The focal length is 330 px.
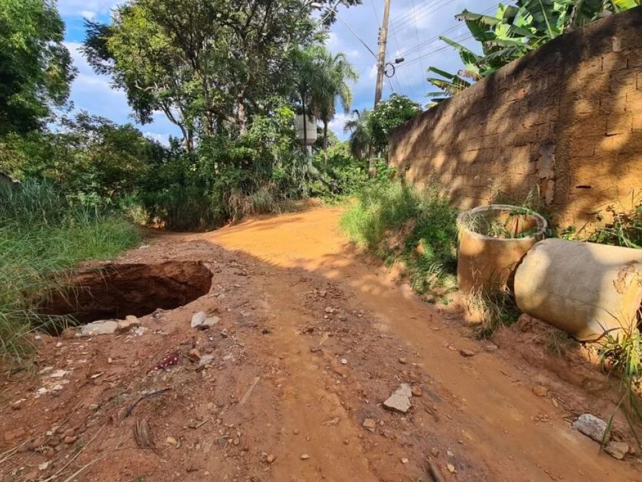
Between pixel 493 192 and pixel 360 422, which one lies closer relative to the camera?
pixel 360 422

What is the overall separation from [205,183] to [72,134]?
4933mm

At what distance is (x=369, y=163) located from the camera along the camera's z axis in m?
11.1

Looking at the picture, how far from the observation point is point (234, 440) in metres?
1.83

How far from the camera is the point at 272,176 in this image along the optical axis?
35.3 ft

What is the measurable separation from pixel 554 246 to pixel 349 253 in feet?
10.5

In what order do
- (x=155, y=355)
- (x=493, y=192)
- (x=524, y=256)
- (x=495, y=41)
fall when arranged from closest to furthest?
(x=155, y=355) < (x=524, y=256) < (x=493, y=192) < (x=495, y=41)

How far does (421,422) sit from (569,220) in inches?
113

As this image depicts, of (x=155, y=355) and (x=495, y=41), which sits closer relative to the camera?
(x=155, y=355)

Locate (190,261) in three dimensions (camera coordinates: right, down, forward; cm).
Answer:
(-216, 33, 530)

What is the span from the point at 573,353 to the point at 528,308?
0.45 metres

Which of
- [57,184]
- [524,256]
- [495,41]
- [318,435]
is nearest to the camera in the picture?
[318,435]

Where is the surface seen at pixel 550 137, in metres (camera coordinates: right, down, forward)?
(2.62, -1.19, 3.89)

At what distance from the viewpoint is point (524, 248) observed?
10.5 feet

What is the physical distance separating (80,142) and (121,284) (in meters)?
8.48

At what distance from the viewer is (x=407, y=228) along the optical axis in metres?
5.22

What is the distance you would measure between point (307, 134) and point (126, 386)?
41.5 feet

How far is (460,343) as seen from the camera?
10.2 feet

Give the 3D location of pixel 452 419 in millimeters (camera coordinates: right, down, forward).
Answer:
(830, 1139, 2124)

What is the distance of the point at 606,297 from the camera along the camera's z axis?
7.62 ft

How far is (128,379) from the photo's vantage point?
2.32 metres

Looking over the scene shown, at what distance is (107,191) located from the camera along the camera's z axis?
33.5ft

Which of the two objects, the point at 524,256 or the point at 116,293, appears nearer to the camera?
the point at 524,256
